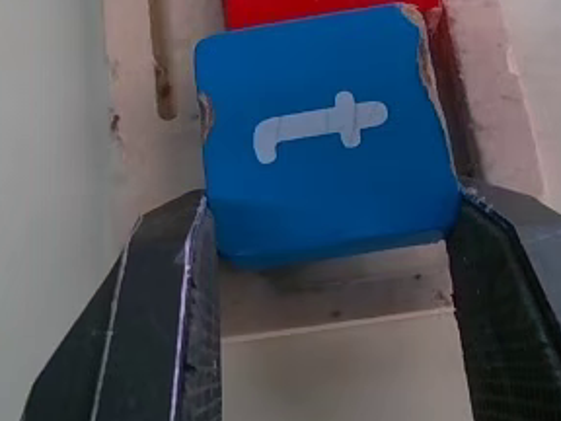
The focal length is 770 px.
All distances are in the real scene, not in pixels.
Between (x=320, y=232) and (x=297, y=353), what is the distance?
2.1 cm

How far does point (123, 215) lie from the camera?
0.362 ft

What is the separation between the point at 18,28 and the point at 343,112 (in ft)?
0.193

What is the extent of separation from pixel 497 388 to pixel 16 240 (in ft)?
0.234

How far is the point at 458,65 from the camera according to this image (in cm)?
11.6

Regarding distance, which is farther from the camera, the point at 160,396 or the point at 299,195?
the point at 299,195

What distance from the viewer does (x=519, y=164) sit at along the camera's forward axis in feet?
0.369

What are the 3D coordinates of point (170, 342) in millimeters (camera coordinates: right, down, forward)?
(-9, 11, 67)

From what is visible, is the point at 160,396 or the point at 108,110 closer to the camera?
the point at 160,396

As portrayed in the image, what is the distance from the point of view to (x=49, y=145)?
11.7cm

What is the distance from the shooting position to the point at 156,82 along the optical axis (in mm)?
115

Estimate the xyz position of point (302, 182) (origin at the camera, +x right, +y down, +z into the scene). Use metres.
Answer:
(0.003, -0.004, 0.096)

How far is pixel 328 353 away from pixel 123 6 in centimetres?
6.1

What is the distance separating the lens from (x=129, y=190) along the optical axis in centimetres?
11.1

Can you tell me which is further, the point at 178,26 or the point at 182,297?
the point at 178,26

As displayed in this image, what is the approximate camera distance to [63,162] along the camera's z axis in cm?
11.6

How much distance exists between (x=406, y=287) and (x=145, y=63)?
51 millimetres

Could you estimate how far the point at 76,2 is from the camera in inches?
4.85

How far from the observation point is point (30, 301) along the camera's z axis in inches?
4.38

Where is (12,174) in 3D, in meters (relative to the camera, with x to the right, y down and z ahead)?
(-0.041, -0.006, 0.116)
